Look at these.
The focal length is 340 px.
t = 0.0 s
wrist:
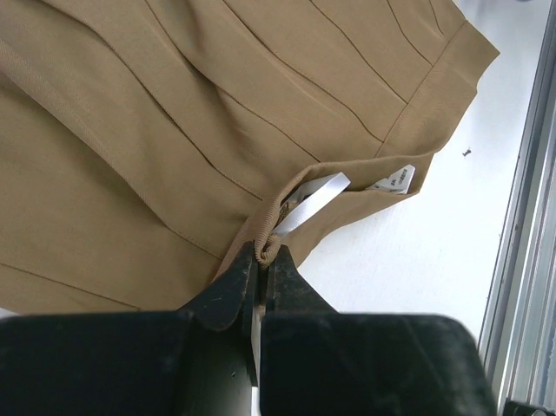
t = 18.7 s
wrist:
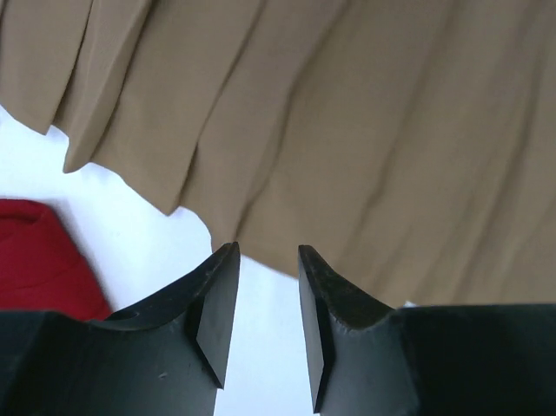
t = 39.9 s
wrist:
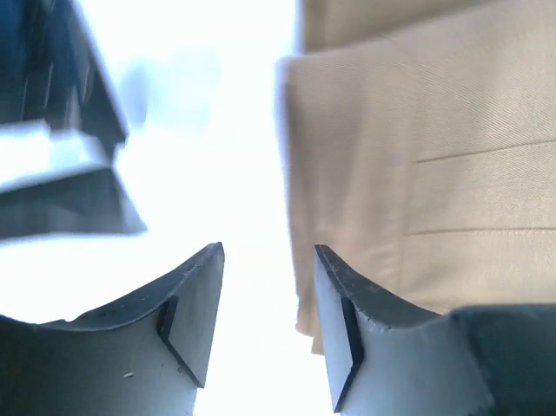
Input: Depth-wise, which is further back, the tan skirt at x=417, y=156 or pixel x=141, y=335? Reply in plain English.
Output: Of the tan skirt at x=417, y=156 and pixel x=141, y=335, the camera is farther from the tan skirt at x=417, y=156.
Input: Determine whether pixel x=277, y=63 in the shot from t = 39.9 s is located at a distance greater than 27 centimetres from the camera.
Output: No
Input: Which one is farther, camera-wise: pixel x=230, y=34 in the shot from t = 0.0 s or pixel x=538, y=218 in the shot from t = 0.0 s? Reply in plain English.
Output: From the camera's viewpoint, the farther of pixel x=230, y=34 in the shot from t = 0.0 s and pixel x=538, y=218 in the shot from t = 0.0 s is pixel x=538, y=218 in the shot from t = 0.0 s.
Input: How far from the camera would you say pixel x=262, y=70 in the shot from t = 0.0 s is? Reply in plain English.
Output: The estimated depth of pixel x=262, y=70 in the shot from t = 0.0 s from the camera is 21.9 centimetres.
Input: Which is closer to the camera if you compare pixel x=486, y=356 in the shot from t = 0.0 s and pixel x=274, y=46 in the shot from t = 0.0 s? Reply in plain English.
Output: Depth-wise, of pixel x=486, y=356 in the shot from t = 0.0 s and pixel x=274, y=46 in the shot from t = 0.0 s, the nearer is pixel x=274, y=46 in the shot from t = 0.0 s.
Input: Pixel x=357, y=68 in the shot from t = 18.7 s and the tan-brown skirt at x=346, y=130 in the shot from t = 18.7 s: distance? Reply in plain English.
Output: Measured in 3D, the distance from pixel x=357, y=68 in the shot from t = 18.7 s to the tan-brown skirt at x=346, y=130 in the shot from t = 18.7 s is 4.1 centimetres.
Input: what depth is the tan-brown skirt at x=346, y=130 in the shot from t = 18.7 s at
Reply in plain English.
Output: Measured from the camera, the tan-brown skirt at x=346, y=130 in the shot from t = 18.7 s is 24.1 centimetres away.
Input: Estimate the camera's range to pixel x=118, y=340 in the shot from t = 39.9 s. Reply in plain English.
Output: Measured from the camera, pixel x=118, y=340 in the shot from t = 39.9 s is 6.5 centimetres away.
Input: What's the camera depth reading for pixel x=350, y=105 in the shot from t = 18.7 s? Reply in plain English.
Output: By my estimate, pixel x=350, y=105 in the shot from t = 18.7 s is 23.4 centimetres from the camera.
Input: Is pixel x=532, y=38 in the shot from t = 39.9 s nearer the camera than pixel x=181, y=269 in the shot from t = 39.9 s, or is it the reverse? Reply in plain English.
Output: Depth-wise, of pixel x=532, y=38 in the shot from t = 39.9 s and pixel x=181, y=269 in the shot from t = 39.9 s, the nearer is pixel x=181, y=269 in the shot from t = 39.9 s.
